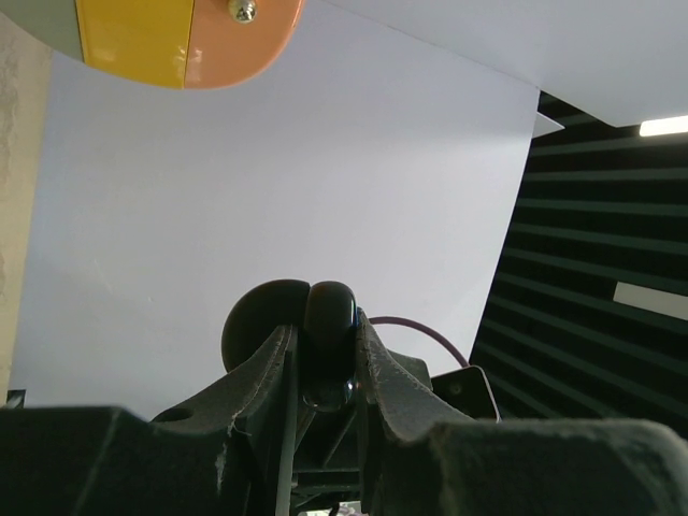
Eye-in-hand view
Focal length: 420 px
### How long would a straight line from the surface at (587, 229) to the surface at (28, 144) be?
The real-world distance between the surface at (587, 229) and the surface at (28, 144) is approximately 220.1 cm.

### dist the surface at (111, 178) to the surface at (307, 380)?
The straight-line distance between the surface at (111, 178) and the surface at (307, 380) is 63.6 cm.

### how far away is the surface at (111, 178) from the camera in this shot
The distance from the camera to the surface at (111, 178) comes out to 64.3 cm.

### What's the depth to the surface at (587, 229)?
The surface at (587, 229) has a depth from the camera of 205.3 cm.

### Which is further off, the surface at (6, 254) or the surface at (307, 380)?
Looking at the surface at (6, 254) and the surface at (307, 380), the one further back is the surface at (6, 254).

